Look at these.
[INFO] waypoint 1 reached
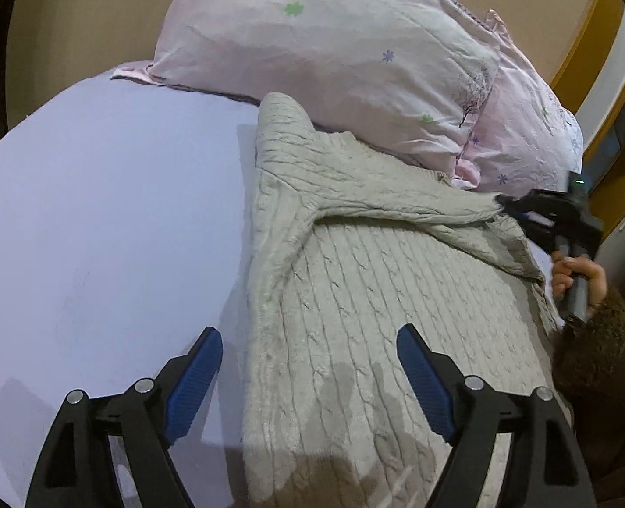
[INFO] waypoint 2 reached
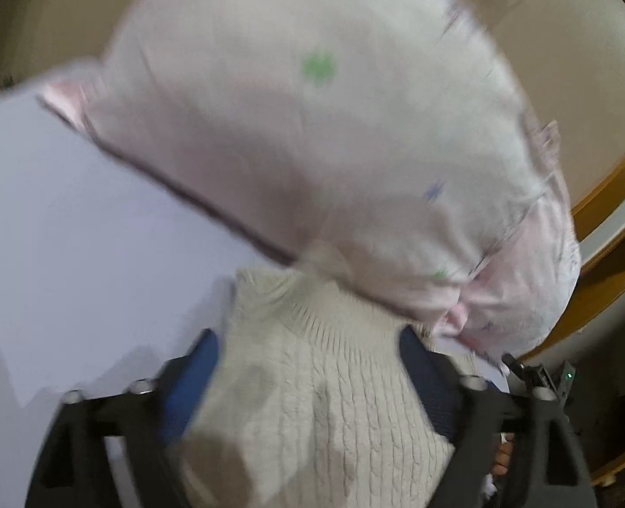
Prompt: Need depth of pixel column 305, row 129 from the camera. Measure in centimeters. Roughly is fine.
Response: About 18 cm.

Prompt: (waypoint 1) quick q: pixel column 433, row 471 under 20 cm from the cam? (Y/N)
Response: Y

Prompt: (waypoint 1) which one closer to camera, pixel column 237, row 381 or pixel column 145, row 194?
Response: Pixel column 237, row 381, by the look of it.

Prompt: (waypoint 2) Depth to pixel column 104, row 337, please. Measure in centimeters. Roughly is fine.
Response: I'd say 10 cm.

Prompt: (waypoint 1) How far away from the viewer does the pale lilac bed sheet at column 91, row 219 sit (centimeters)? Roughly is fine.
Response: Approximately 12 cm.

